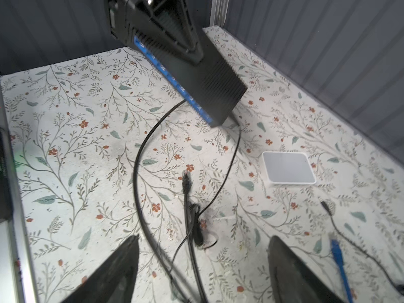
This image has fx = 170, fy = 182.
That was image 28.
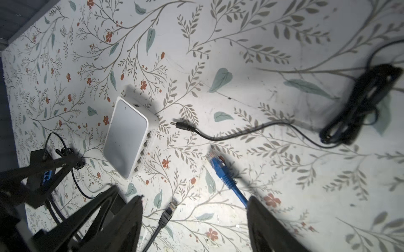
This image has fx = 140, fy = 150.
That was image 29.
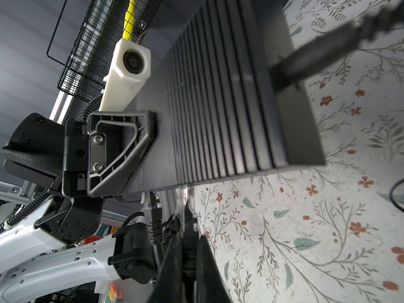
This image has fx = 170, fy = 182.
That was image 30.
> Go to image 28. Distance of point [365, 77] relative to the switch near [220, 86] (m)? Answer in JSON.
{"result_m": 0.465}
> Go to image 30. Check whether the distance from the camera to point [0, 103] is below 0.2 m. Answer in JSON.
{"result": false}
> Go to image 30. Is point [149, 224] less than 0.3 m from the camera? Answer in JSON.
{"result": true}
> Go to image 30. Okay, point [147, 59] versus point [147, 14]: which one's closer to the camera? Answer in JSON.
{"result": "point [147, 59]"}
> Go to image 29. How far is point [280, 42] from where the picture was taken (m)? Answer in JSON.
{"result_m": 0.134}
